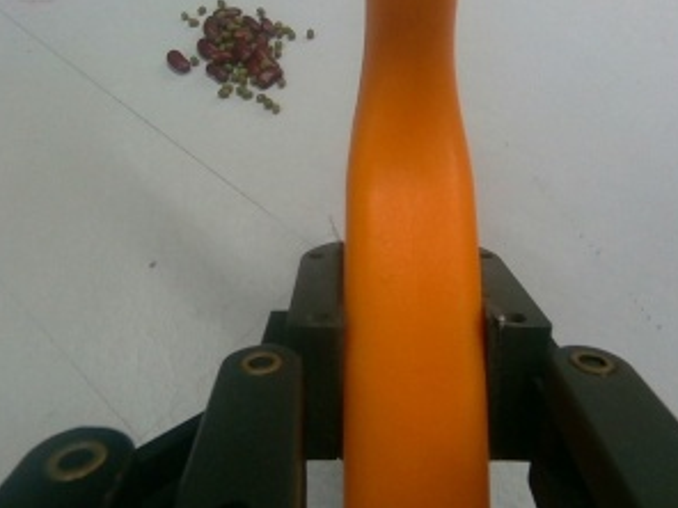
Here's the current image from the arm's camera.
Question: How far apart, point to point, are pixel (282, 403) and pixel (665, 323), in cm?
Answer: Roughly 17.3 cm.

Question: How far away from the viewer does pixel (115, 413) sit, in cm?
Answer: Roughly 17.3 cm.

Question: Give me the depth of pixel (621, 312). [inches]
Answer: Roughly 7.2 in.

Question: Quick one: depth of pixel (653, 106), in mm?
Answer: Roughly 234 mm.

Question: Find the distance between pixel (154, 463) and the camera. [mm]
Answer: Roughly 64 mm.

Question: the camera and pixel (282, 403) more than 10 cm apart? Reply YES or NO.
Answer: NO.

